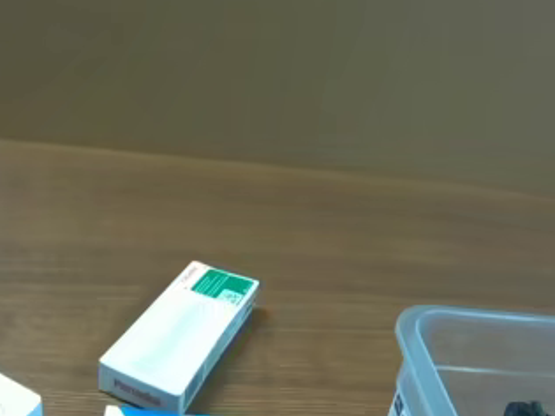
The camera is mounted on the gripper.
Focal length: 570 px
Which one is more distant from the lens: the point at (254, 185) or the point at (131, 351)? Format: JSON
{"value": "point at (254, 185)"}
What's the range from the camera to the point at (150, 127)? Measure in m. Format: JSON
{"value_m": 0.592}
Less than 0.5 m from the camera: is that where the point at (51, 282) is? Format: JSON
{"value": true}
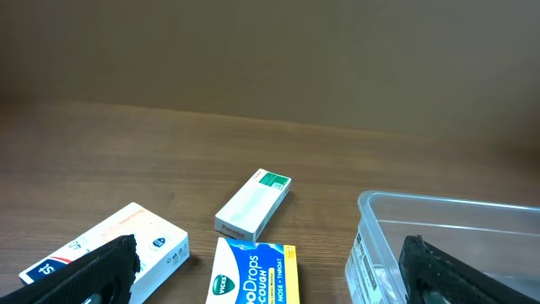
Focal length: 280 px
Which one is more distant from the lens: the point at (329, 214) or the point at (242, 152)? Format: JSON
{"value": "point at (242, 152)"}
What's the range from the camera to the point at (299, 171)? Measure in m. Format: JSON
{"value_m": 0.455}
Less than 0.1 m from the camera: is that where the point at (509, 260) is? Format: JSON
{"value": false}
